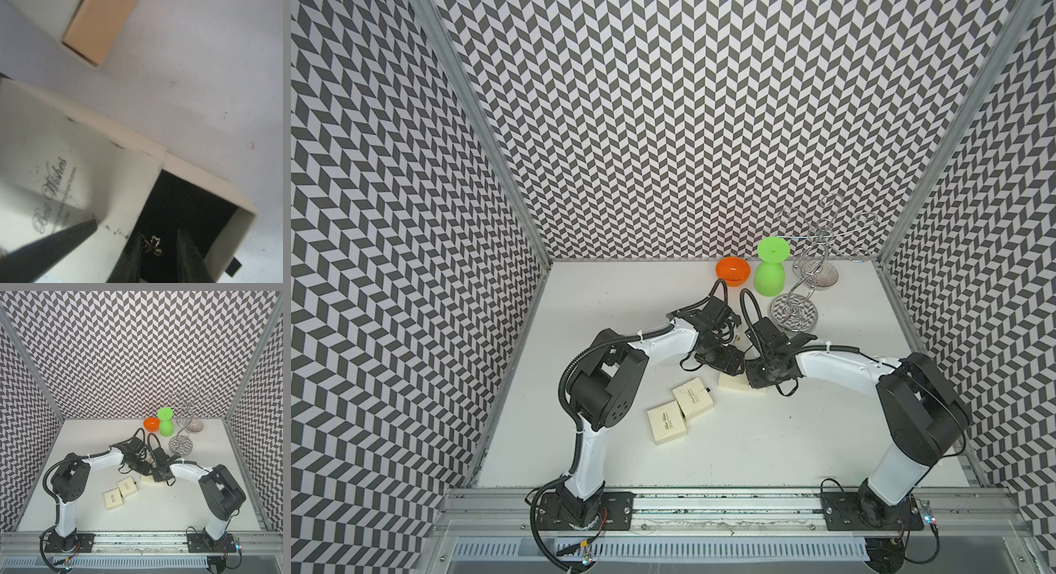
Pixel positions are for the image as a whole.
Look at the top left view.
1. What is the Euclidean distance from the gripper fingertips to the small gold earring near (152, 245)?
approx 0.8 inches
